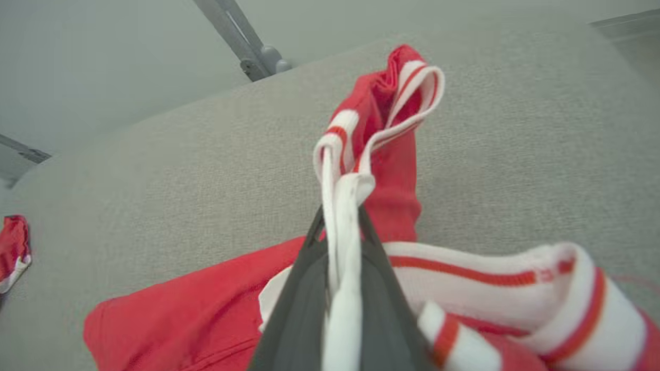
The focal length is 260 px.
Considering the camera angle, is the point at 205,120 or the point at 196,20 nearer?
the point at 205,120

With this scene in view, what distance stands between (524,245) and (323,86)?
0.775ft

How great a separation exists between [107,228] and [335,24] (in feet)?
1.792

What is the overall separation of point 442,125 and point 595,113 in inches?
4.41

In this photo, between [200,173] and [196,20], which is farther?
[196,20]

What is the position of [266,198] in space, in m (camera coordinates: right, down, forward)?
(-0.060, 0.012, 0.247)

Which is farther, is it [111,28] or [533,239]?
[111,28]

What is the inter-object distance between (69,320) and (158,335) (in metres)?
0.170

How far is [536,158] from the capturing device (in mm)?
191

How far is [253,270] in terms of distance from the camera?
8.04 inches

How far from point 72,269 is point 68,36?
57.5 centimetres

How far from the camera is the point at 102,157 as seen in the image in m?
0.380

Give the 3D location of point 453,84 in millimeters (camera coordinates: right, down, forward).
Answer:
(114, -94, 238)

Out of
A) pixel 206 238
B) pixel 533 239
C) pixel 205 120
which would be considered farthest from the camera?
pixel 205 120

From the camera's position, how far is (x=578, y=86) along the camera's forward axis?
20.3 centimetres

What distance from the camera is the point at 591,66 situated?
0.207 metres

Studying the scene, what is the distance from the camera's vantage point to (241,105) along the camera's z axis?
32.0 centimetres

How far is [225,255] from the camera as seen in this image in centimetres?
23.5

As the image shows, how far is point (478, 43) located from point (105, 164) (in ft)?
1.624

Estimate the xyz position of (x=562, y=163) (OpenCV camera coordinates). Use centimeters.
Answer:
(17.0, -1.6, 18.4)

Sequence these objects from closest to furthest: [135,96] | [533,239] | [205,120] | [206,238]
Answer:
[533,239]
[206,238]
[205,120]
[135,96]

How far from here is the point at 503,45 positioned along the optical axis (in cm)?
24.0

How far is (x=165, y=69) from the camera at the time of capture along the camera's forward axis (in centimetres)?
64.5
